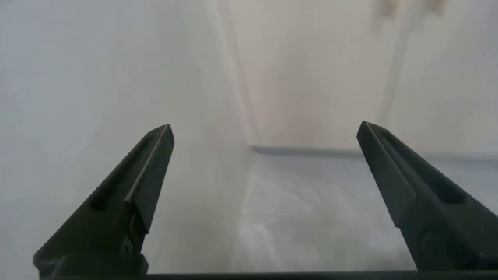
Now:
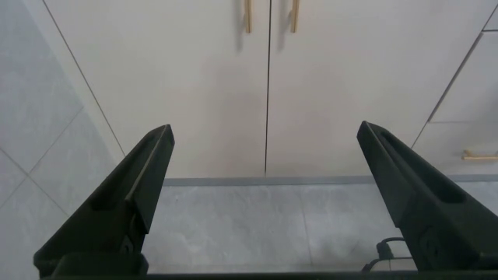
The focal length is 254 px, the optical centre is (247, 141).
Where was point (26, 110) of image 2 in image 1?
[210, 89]
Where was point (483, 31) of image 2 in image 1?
out of view
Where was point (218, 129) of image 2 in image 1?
[340, 107]
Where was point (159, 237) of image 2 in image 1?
[277, 196]
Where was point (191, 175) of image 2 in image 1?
[306, 146]
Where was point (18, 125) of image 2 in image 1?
[206, 100]
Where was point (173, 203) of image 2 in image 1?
[287, 170]
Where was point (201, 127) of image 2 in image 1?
[326, 105]
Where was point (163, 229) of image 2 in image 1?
[280, 189]
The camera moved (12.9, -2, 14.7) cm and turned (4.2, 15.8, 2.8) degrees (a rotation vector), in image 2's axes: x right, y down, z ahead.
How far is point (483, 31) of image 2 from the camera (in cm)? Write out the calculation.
In image 1: out of view, so can't triangulate
Estimated depth ≈ 47.4 cm
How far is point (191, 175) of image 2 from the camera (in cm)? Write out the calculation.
In image 1: (306, 146)
Lens distortion: small
With the camera's turn undone = (306, 146) rotated by (-4.2, -15.8, -2.8) degrees = (236, 163)
Parallax in x = 236 - 191 = 45 px
Pixels from centre = 236 - 247 = -11 px
Depth = (focal length * move right - pixels from centre * move ahead) / parallax = (254 * 12.9 - (-11) * 14.7) / 45 = (3276.6 - (-161.7)) / 45 = 3438.3 / 45 = 76.4 cm
